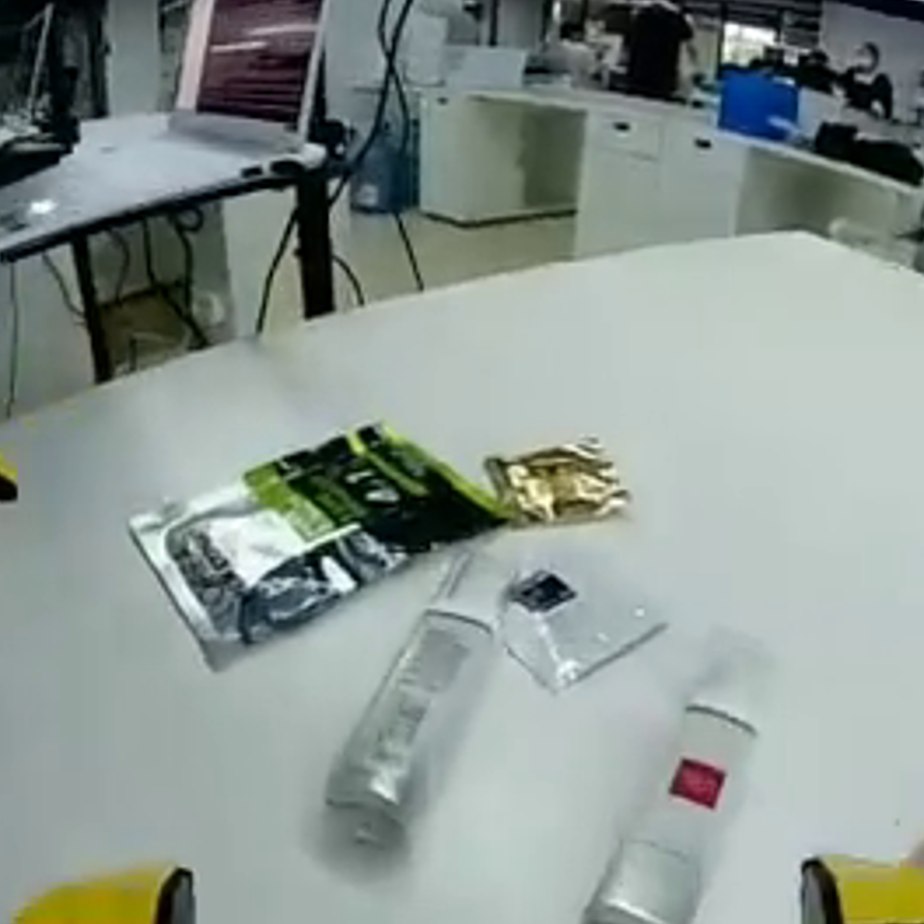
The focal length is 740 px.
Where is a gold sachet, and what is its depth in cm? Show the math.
Position in the image: (554, 484)
Edges: (501, 497), (618, 474)
Size in pixels = sqrt((618 - 501)^2 + (497 - 474)^2) = 119 px
Physical size ≈ 6.4 cm
Depth = focal length * physical size / size in pixels = 740 * 6.4 / 119 = 39.8 cm
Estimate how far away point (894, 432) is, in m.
0.470
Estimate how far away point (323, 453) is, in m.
0.395
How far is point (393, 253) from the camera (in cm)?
320.9
